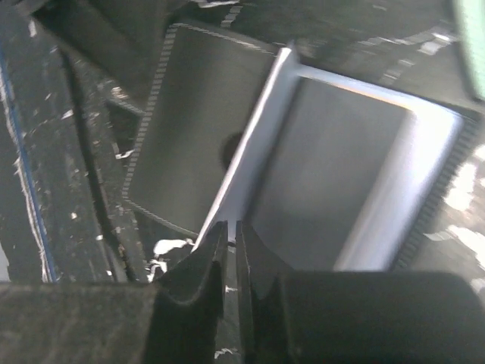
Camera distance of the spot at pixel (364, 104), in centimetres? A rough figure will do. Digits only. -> 15
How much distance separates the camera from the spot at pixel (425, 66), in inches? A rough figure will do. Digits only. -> 6
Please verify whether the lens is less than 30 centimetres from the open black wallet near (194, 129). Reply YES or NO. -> YES
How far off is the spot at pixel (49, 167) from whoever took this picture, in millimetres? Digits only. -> 255
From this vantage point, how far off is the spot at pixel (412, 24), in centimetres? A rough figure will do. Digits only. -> 15
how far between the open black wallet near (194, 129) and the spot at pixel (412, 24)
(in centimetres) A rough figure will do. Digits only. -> 11
